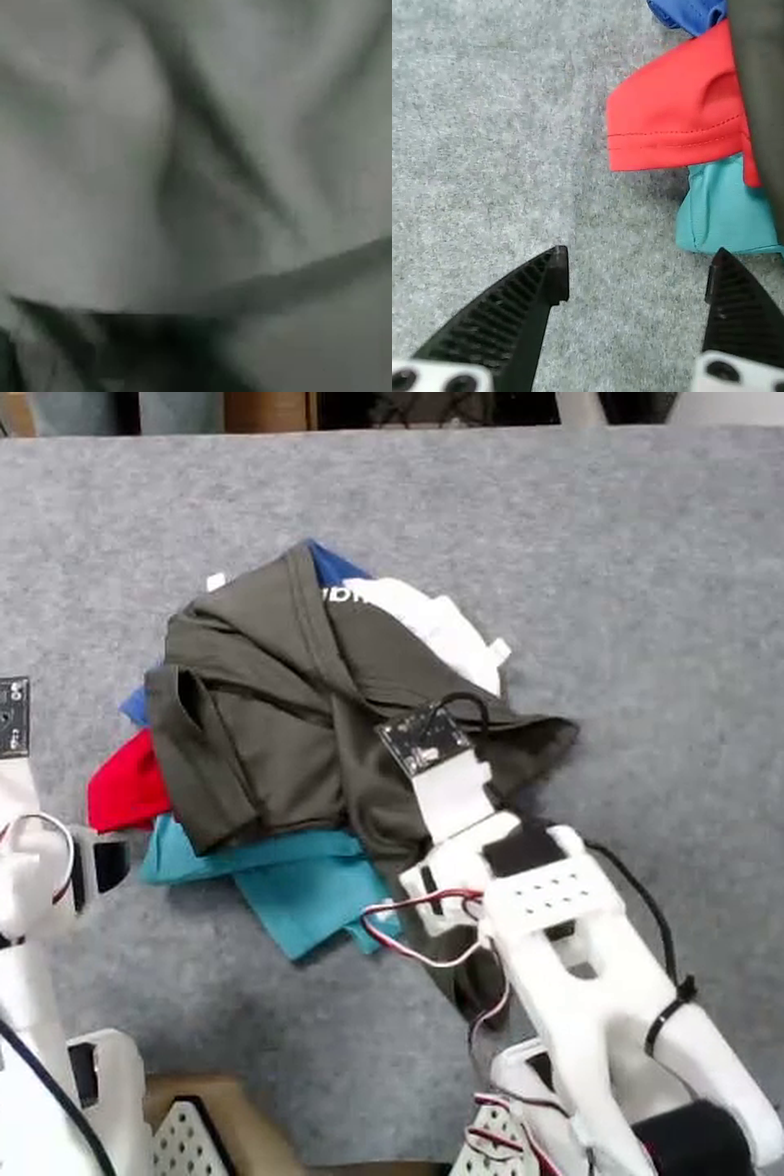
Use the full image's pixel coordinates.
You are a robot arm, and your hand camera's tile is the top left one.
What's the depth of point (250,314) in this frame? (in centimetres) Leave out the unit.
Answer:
13.3
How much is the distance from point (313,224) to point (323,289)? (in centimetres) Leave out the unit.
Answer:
1.1
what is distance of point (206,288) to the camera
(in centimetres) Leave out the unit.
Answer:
13.0
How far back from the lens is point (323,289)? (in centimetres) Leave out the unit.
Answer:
13.5
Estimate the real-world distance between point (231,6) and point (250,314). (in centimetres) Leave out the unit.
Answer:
4.9
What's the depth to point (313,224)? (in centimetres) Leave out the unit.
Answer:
13.2
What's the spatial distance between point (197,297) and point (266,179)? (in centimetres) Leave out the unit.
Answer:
2.1
